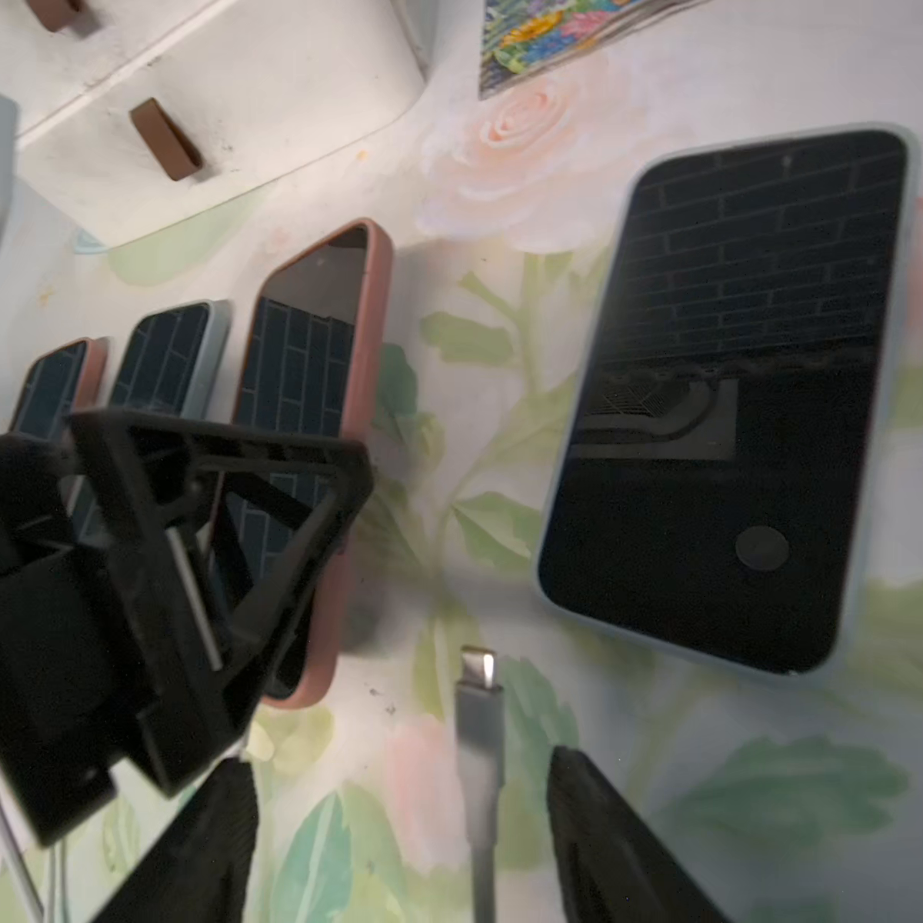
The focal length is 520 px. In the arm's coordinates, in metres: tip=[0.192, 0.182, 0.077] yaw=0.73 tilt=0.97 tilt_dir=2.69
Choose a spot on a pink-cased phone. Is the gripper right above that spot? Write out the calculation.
Pink-cased phone: pixel (378, 258)
Going straight down, the gripper lands at: (506, 756)
Offset right in the image ≈ -0.019 m
Offset up in the image ≈ 0.145 m
Image right, in the arm's axes = (cos(yaw), sin(yaw)) = (cos(0.73), sin(0.73)) = (0.745, 0.667)
Image up, in the arm's axes = (-sin(yaw), cos(yaw)) = (-0.667, 0.745)
Move = offset right · image right + offset up · image up = -0.019 · (0.745, 0.667) + 0.145 · (-0.667, 0.745) = (-0.111, 0.095) m
New position = tip + move = (0.192, 0.182) + (-0.111, 0.095) = (0.081, 0.277) m
Distance to move = √((-0.111)² + 0.095²) = 0.146 m
Lined up (within 0.02 m)? 0.146 ≥ 0.02, so no
